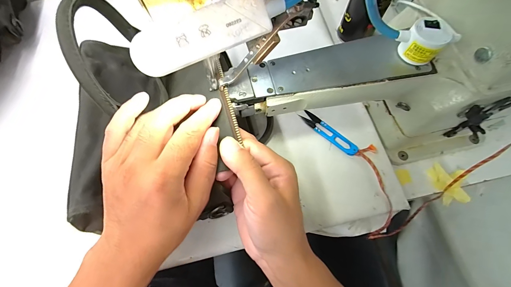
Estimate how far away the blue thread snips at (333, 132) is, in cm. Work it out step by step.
Endpoints: (298, 114), (353, 155)
Actual size ~ 10.6 cm
Size in pixels = sqrt((353 - 298)**2 + (155 - 114)**2) = 69 px
Focal length ~ 240 px
Distance from the camera = focal length * actual size / size in pixels = 240 * 10.6 / 69 = 36.9 cm
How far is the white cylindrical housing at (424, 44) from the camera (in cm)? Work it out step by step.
Endpoints: (401, 58), (442, 20)
Actual size ~ 5.8 cm
Size in pixels = sqrt((442 - 401)**2 + (58 - 20)**2) = 56 px
Distance from the camera = focal length * actual size / size in pixels = 240 * 5.8 / 56 = 24.9 cm
